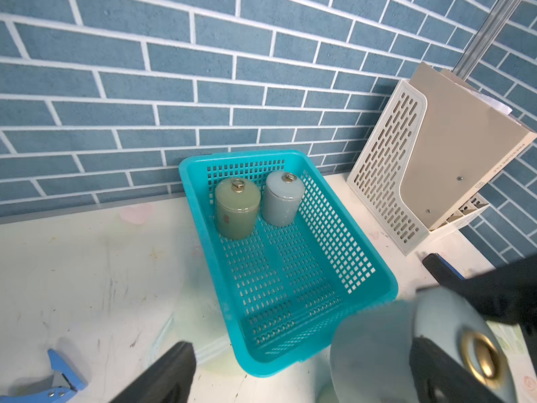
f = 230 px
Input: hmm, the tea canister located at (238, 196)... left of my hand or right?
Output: Left.
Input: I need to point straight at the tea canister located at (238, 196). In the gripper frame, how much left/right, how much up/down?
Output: Left by 4.5 in; down by 2.8 in.
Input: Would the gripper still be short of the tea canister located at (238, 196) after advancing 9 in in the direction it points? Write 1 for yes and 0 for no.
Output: 1
